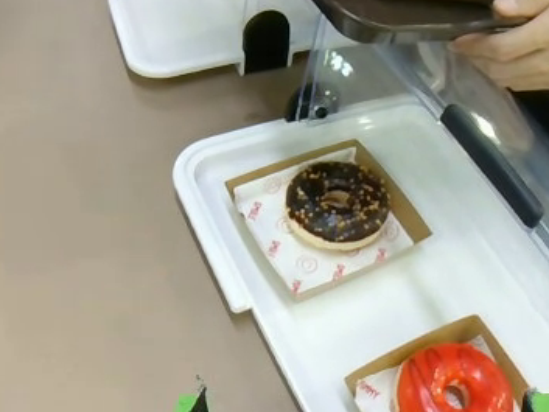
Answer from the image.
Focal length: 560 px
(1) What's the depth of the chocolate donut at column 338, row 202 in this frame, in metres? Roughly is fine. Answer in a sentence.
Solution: The range from the camera to the chocolate donut at column 338, row 202 is 0.50m.
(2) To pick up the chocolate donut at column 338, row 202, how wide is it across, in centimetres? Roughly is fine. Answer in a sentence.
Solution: The chocolate donut at column 338, row 202 is roughly 9cm across.
